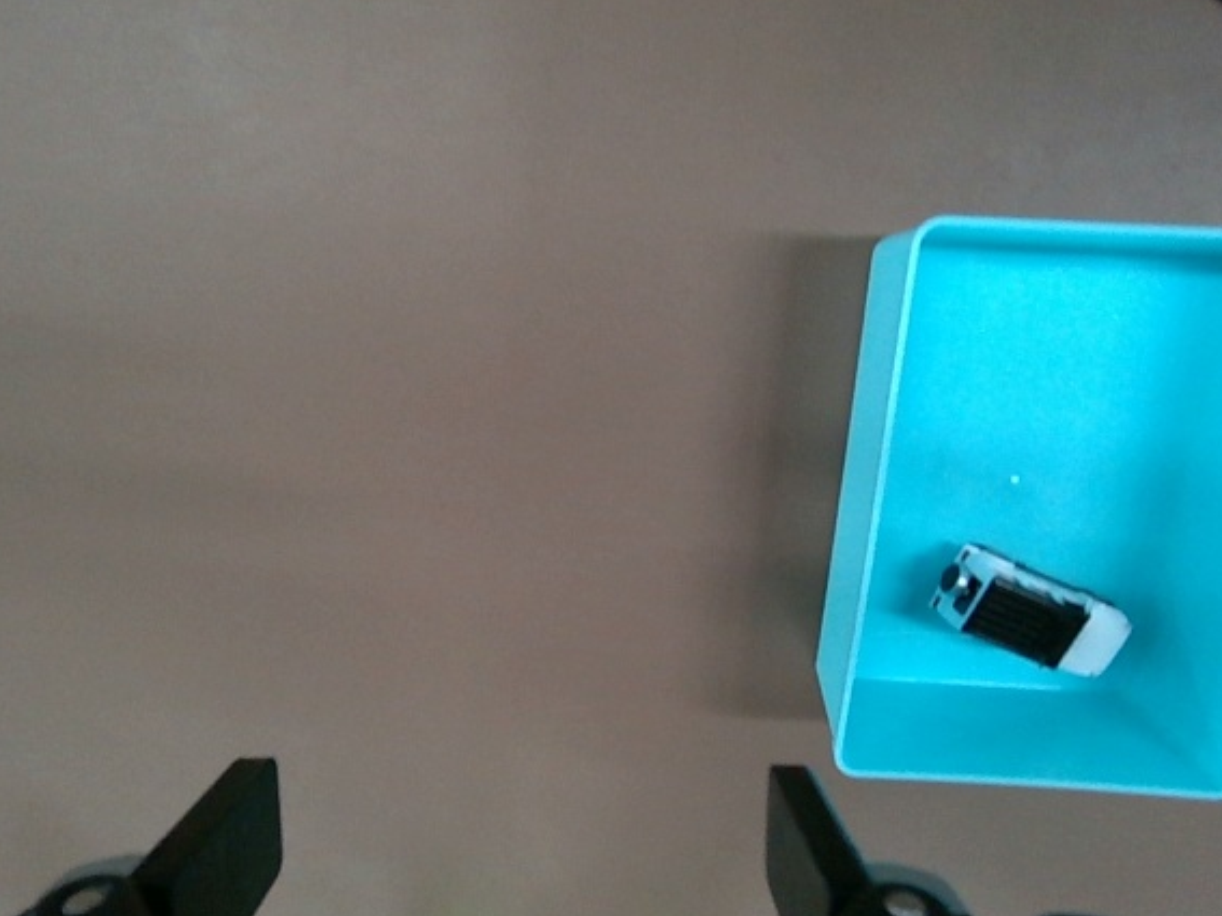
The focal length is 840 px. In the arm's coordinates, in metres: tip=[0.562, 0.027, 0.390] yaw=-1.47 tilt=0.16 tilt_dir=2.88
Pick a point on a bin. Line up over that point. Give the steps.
Bin: pixel (863, 587)
Where the gripper would land: (597, 411)
Offset right in the picture ≈ 0.144 m
Offset up in the picture ≈ -0.071 m
Picture right, in the arm's axes = (cos(yaw), sin(yaw)) = (cos(-1.47), sin(-1.47)) = (0.101, -0.995)
Picture up, in the arm's axes = (-sin(yaw), cos(yaw)) = (0.995, 0.101)
Move = offset right × picture right + offset up × picture up = 0.144 × (0.101, -0.995) + (-0.071) × (0.995, 0.101) = (-0.056, -0.150) m
Target = tip + move = (0.562, 0.027) + (-0.056, -0.150) = (0.506, -0.123) m
Length of the move = √((-0.056)² + (-0.150)²) = 0.160 m
Lined up before moving (within 0.02 m)? 0.160 ≥ 0.02, so no
